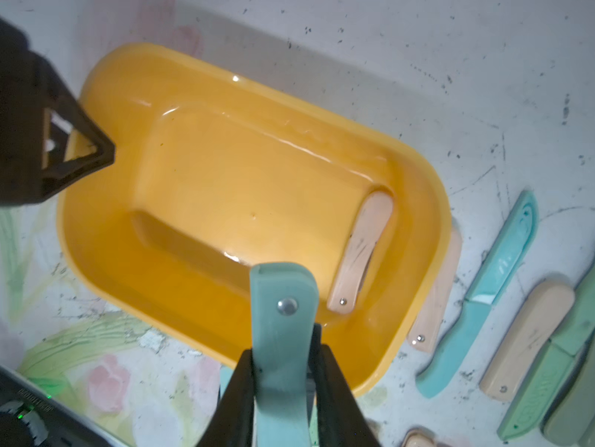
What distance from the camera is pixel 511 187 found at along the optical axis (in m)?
0.20

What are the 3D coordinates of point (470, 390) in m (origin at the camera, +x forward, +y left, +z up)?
(0.223, -0.145, -0.131)

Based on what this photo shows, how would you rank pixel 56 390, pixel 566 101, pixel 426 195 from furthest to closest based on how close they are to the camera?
pixel 56 390 → pixel 566 101 → pixel 426 195

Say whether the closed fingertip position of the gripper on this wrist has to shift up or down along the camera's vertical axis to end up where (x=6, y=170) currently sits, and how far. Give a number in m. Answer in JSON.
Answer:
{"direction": "up", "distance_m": 0.068}

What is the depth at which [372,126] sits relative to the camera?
0.20m

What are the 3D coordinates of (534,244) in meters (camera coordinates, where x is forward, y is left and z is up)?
(0.202, -0.179, -0.015)

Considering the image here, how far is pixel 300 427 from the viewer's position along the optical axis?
9.2 cm

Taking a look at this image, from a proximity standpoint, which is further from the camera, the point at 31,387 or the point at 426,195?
the point at 31,387

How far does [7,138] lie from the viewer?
0.09m

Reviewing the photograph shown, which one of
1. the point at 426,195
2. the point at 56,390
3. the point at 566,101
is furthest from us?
the point at 56,390

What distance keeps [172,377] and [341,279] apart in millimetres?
200

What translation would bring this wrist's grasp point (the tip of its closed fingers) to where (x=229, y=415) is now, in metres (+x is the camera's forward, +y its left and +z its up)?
(-0.032, 0.012, 0.003)

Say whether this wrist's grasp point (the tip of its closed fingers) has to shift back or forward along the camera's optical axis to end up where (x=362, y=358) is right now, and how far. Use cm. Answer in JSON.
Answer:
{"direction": "forward", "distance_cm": 8.2}

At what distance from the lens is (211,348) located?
0.553ft

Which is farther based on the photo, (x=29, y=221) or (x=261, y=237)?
(x=29, y=221)

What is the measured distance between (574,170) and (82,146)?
0.34 meters

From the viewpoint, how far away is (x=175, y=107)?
0.21 meters

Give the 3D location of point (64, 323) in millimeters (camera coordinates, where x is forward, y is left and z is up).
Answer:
(258, 255, -102)

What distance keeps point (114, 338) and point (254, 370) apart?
255 mm

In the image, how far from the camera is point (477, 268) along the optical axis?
0.21 meters

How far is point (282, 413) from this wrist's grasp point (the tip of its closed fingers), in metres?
0.01

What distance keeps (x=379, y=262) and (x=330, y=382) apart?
0.14 m

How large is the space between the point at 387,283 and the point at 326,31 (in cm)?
18.7

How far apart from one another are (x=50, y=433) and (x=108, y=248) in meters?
0.25

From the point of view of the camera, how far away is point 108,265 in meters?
0.19

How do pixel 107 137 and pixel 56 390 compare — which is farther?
pixel 56 390

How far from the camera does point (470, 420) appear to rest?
0.744ft
